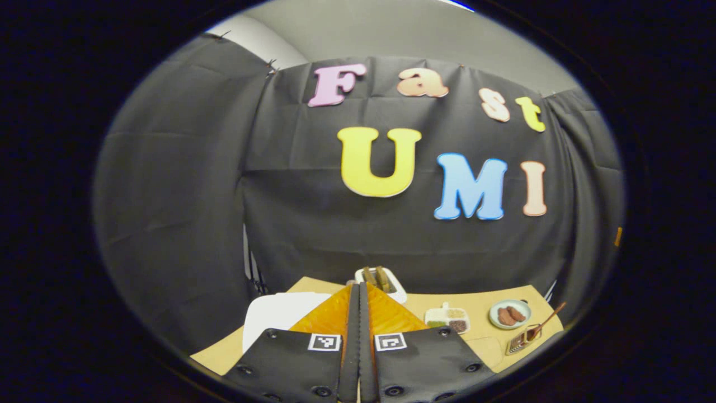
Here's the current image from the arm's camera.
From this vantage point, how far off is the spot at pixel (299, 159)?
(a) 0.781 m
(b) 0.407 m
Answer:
a
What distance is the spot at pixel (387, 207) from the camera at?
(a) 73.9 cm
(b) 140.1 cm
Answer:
a
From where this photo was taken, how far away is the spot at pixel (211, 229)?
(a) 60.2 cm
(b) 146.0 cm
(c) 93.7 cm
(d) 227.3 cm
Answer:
a
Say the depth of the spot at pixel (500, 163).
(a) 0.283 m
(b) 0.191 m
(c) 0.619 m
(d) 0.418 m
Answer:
c
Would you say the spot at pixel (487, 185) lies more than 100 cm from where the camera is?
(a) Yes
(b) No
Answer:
b
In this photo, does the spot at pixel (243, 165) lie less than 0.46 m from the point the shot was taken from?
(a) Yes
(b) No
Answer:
b
